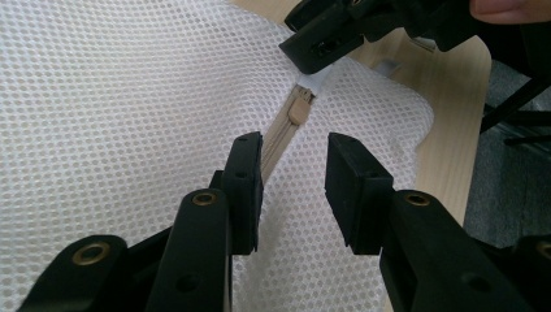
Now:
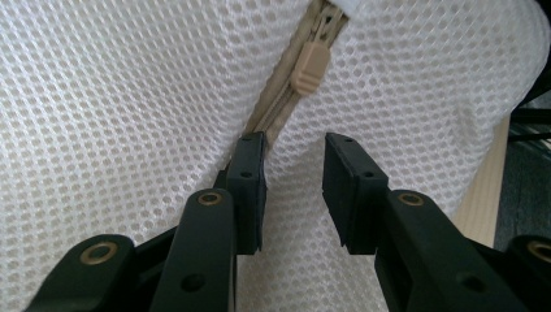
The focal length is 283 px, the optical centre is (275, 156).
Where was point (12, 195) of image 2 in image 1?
[68, 203]
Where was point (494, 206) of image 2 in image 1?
[464, 206]
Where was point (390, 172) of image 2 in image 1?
hidden
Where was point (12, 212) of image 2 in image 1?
[69, 217]
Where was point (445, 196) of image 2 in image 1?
hidden
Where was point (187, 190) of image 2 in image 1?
hidden
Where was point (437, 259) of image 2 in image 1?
on the gripper
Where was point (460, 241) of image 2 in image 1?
on the gripper
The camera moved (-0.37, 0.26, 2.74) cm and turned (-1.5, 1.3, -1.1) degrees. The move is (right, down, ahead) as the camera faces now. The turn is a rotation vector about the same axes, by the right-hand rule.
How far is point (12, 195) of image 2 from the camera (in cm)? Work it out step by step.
In image 1: (68, 203)
Lens distortion: small
Corrected for the turn = (68, 203) rotated by (1.5, -1.3, 1.1) degrees = (58, 192)
Parallax in x = 58 - 12 = 46 px
Pixels from centre = 58 - 275 = -217 px
Depth = (focal length * move right - pixels from centre * move ahead) / parallax = (283 * (-0.37) - (-217) * 2.74) / 46 = (-104.71 - (-594.58)) / 46 = 489.87 / 46 = 10.6 cm
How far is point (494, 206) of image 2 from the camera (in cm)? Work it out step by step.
In image 1: (464, 206)
Lens distortion: small
Corrected for the turn = (464, 206) rotated by (1.5, -1.3, 1.1) degrees = (453, 201)
Parallax in x = 453 - 494 = -41 px
Pixels from centre = 453 - 275 = 178 px
Depth = (focal length * move right - pixels from centre * move ahead) / parallax = (283 * (-0.37) - 178 * 2.74) / (-41) = (-104.71 - 487.72) / (-41) = -592.43 / (-41) = 14.4 cm
